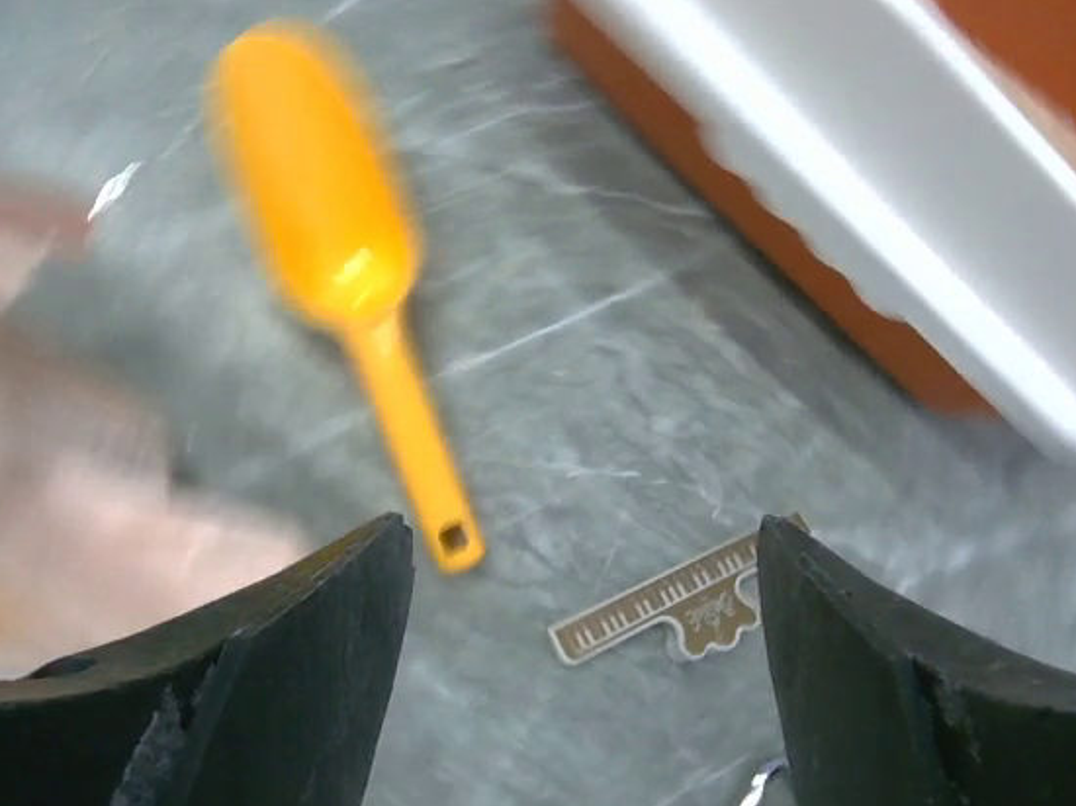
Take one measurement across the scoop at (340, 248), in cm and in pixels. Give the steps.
True size ≈ 23.3 cm
Edge pixels: (254, 26), (465, 570)
Size in pixels = √((465 - 254)² + (570 - 26)²) = 583 px
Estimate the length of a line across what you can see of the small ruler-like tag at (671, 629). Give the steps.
True size ≈ 4.0 cm
Edge pixels: (648, 579), (685, 657)
Size in pixels = √((685 - 648)² + (657 - 579)²) = 86 px
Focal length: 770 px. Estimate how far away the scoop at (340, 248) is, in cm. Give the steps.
Depth = focal length × true size / size in pixels = 770 × 23.3 / 583 = 30.8 cm
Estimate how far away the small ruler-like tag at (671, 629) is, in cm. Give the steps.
Depth = focal length × true size / size in pixels = 770 × 4.0 / 86 = 35.8 cm
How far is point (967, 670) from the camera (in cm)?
7.4
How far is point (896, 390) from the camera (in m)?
0.44
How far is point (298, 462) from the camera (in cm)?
33.1
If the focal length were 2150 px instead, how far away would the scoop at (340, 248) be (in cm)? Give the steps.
Depth = focal length × true size / size in pixels = 2150 × 23.3 / 583 = 85.9 cm
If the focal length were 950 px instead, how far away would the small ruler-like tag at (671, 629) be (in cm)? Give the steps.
Depth = focal length × true size / size in pixels = 950 × 4.0 / 86 = 44.2 cm
